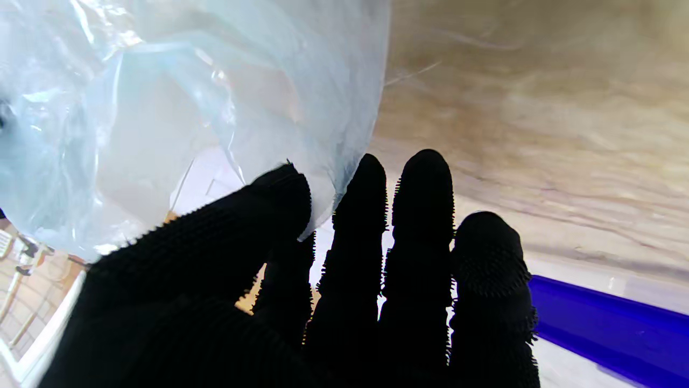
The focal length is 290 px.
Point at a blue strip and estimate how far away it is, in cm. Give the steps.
Position in the image: (627, 334)
Endpoints: (601, 365), (619, 297)
Span in pixels = √((619 - 601)² + (365 - 297)²) = 70 px
Actual span ≈ 3.1 cm
Depth = focal length · actual span / span in pixels = 290 · 3.1 / 70 = 12.8 cm
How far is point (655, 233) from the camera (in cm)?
10.1
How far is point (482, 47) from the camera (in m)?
0.065
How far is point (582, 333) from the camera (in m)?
0.136
